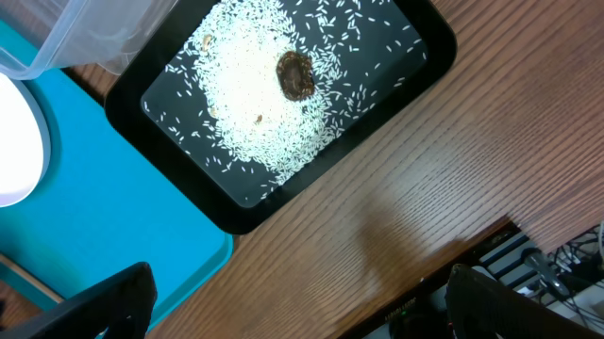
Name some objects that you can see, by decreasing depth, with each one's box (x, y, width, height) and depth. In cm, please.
wooden stick: [0, 253, 64, 50], 41.2 cm
blue tray: [0, 21, 233, 308], 37.0 cm
black tray: [105, 0, 352, 234], 34.6 cm
white bowl: [0, 73, 51, 134], 34.0 cm
white rice: [185, 0, 156, 185], 28.7 cm
clear plastic container: [0, 0, 177, 79], 25.6 cm

